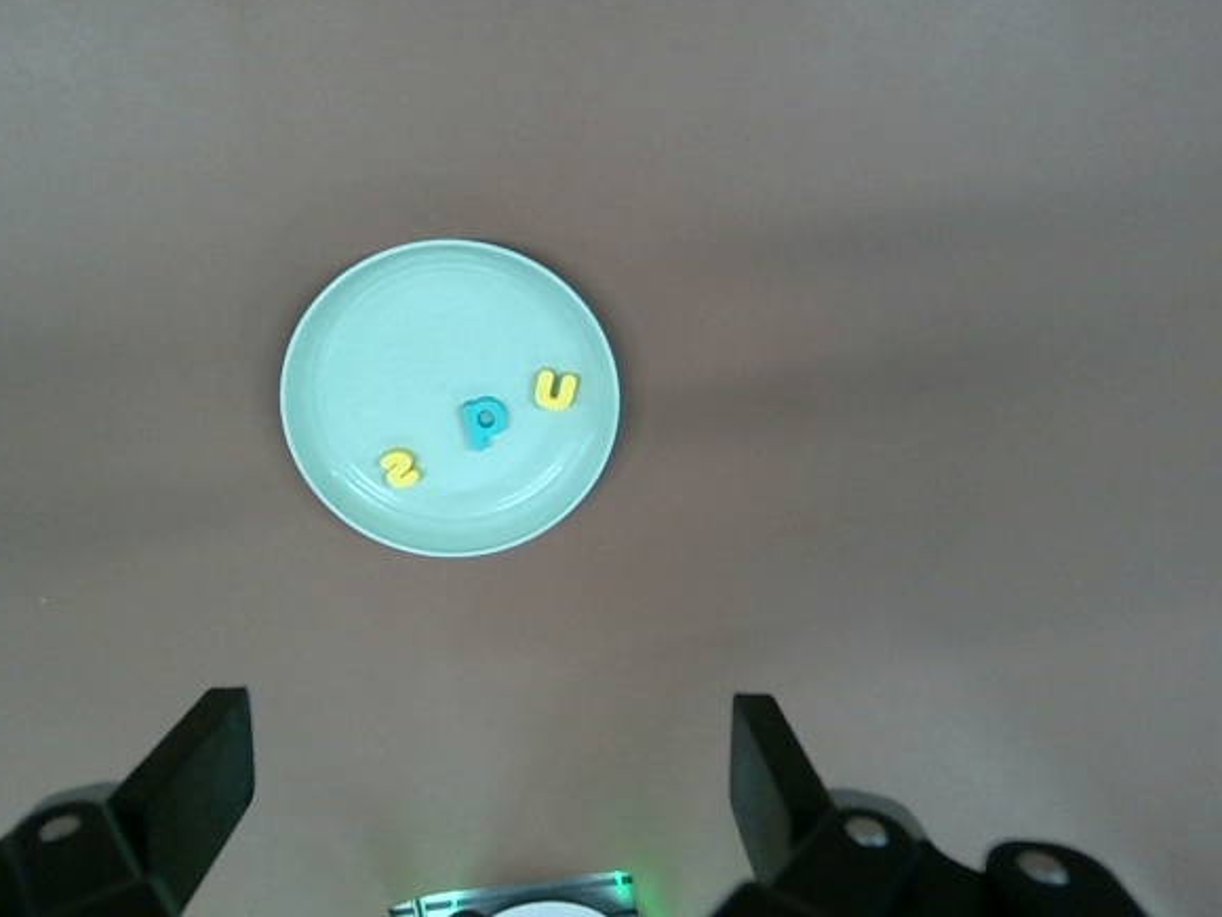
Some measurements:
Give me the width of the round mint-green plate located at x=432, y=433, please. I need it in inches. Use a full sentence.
The round mint-green plate located at x=432, y=433 measures 7.8 inches across.
